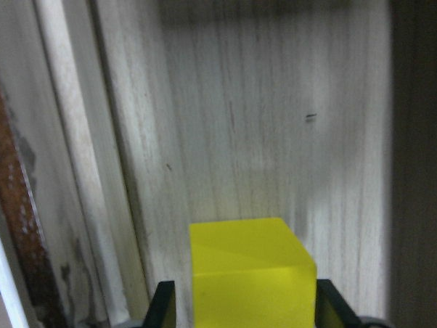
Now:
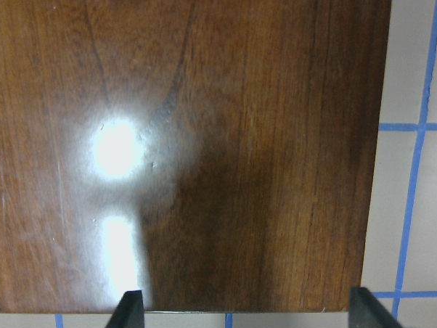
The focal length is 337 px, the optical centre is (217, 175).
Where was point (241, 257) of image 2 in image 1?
out of view
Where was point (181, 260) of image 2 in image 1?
out of view
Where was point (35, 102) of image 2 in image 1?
out of view
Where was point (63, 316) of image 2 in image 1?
out of view
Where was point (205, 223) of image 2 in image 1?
out of view
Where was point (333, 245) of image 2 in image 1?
out of view
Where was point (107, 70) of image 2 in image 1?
out of view
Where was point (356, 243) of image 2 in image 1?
out of view
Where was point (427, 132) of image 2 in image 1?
out of view
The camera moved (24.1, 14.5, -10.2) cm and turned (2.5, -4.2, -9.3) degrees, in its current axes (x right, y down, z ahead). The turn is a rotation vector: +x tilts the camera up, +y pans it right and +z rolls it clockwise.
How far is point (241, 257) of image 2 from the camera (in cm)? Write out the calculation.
Same point in image 1: out of view, so can't triangulate
Depth ≈ 23.2 cm
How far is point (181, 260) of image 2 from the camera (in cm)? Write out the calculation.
Same point in image 1: out of view, so can't triangulate
Depth ≈ 23.1 cm
